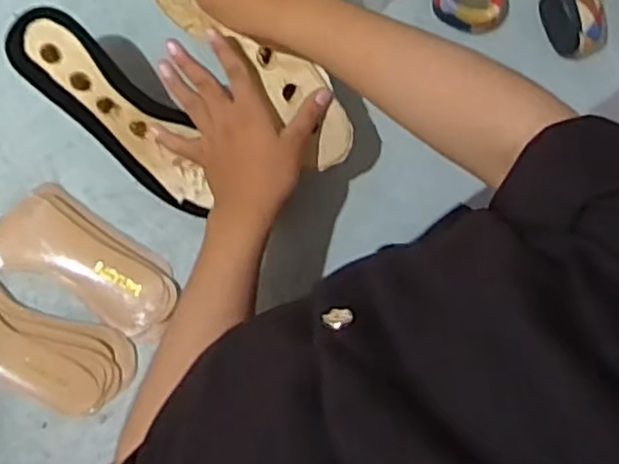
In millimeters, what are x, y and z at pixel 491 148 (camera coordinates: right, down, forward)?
(109, -50, 403)

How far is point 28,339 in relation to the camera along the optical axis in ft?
2.143

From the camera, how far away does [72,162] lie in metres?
0.658

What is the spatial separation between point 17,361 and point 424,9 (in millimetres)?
496

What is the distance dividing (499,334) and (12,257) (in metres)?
0.501

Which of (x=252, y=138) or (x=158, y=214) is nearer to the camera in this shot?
(x=252, y=138)

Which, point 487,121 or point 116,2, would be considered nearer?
point 487,121

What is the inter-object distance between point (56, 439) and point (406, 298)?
443 millimetres

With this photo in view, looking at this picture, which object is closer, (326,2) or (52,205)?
(326,2)

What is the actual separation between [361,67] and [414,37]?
0.133ft

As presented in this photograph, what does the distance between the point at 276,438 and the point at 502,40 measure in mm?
497

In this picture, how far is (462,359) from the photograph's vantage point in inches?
11.32

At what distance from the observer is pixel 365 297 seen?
354 mm

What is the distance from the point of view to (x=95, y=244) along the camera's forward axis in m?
0.653

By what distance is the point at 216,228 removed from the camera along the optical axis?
1.770 feet

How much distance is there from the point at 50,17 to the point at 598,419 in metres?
0.508

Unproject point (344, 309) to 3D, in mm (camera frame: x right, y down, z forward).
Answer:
(18, 38, 340)

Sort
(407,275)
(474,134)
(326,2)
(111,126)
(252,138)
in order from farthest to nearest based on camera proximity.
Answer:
(111,126) > (252,138) > (326,2) > (474,134) > (407,275)

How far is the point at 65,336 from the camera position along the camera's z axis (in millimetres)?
655

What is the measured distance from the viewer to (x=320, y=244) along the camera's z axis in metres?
0.652

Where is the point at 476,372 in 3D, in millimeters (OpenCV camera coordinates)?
(69, 57, 280)

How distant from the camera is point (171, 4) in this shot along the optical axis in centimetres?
56.5

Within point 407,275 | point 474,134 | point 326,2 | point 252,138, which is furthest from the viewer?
point 252,138
